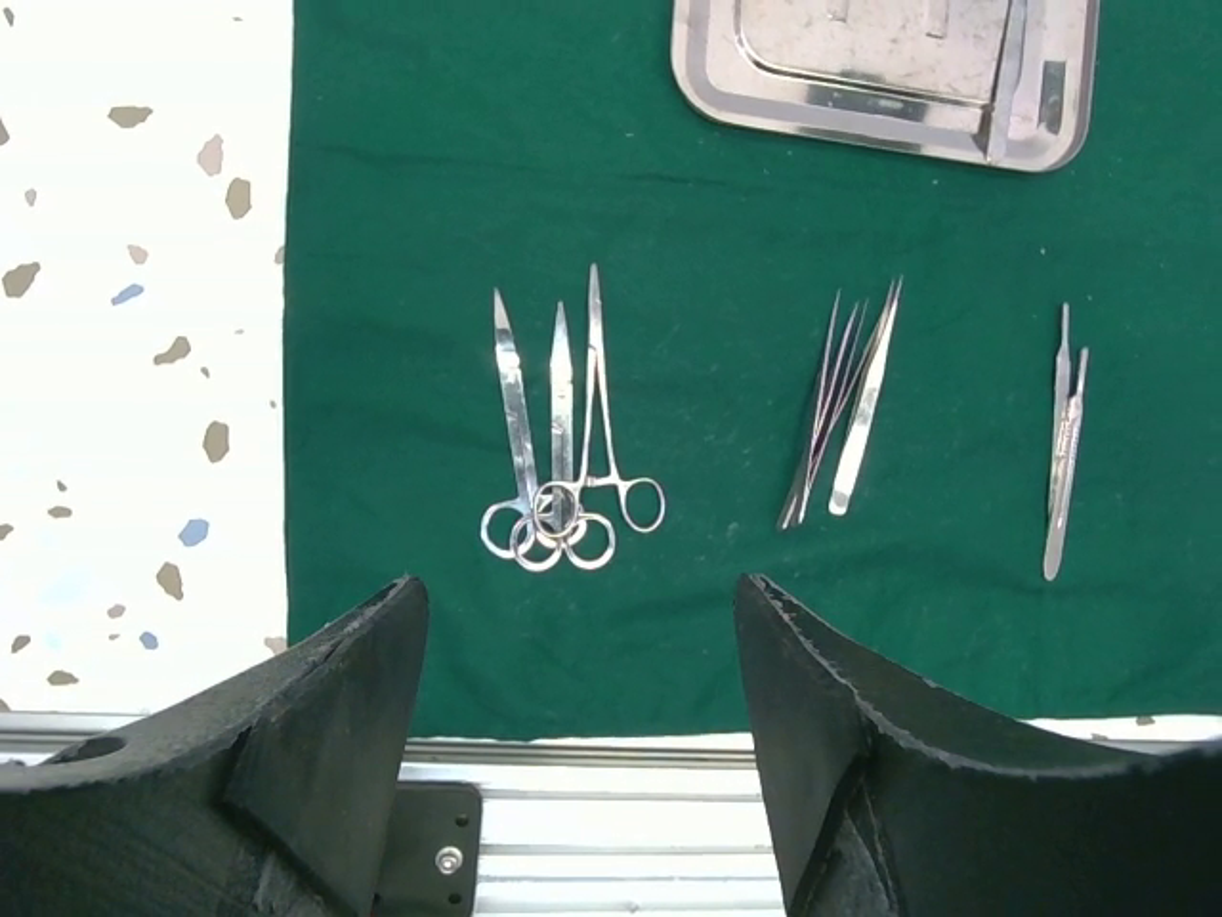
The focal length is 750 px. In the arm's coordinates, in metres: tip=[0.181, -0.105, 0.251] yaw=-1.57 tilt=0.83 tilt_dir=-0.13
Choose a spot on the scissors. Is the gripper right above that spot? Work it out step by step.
Scissors: pixel (554, 491)
Going straight down, the gripper lands at: (533, 503)
Offset right in the image ≈ 0.011 m
Offset up in the image ≈ 0.006 m
Image right, in the arm's axes = (cos(yaw), sin(yaw)) = (cos(-1.57), sin(-1.57)) = (0.001, -1.000)
Image up, in the arm's axes = (-sin(yaw), cos(yaw)) = (1.000, 0.001)
Move = offset right · image right + offset up · image up = 0.011 · (0.001, -1.000) + 0.006 · (1.000, 0.001) = (0.006, -0.011) m
Goal = tip + move = (0.181, -0.105) + (0.006, -0.011) = (0.187, -0.116) m
Length of the move = √(0.006² + (-0.011)²) = 0.013 m
Lined up (within 0.02 m)? 0.013 < 0.02, so yes
